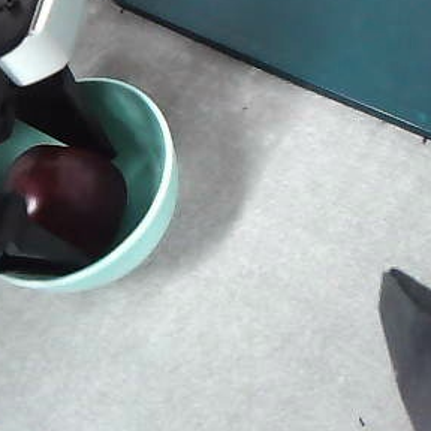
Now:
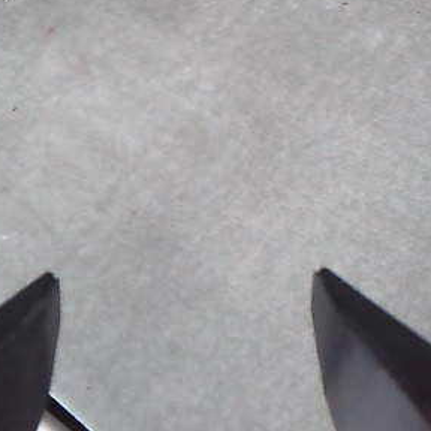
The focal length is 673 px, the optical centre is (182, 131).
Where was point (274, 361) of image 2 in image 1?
[184, 404]
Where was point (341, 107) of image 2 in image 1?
[241, 193]
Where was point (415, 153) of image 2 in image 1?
[296, 232]
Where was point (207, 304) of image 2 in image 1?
[131, 358]
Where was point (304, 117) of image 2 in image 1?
[212, 201]
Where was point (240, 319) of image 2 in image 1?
[157, 370]
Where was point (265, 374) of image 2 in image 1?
[177, 416]
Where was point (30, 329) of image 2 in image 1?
on the gripper
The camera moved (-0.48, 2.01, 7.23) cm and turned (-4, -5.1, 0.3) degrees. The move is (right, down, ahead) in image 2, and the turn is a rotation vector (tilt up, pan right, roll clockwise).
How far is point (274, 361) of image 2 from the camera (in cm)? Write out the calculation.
Same point in image 1: (184, 404)
Lens distortion: small
Without the rotation = (184, 404) rotated by (4, 5.1, -0.3) degrees = (245, 352)
Parallax in x = 245 − 274 = -29 px
Pixels from centre = 245 − 182 = 63 px
Depth = (focal length × move right − pixels from centre × move ahead) ÷ parallax = (673 × (-0.48) − 63 × 7.23) ÷ (-29) = (-323.04 − 455.49) ÷ (-29) = -778.53 ÷ (-29) = 26.8 cm
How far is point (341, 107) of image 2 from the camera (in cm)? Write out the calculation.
Same point in image 1: (241, 193)
Lens distortion: small
Without the rotation = (241, 193) rotated by (4, 5.1, -0.3) degrees = (302, 146)
Parallax in x = 302 − 341 = -39 px
Pixels from centre = 302 − 182 = 120 px
Depth = (focal length × move right − pixels from centre × move ahead) ÷ parallax = (673 × (-0.48) − 120 × 7.23) ÷ (-39) = (-323.04 − 867.6) ÷ (-39) = -1190.64 ÷ (-39) = 30.5 cm
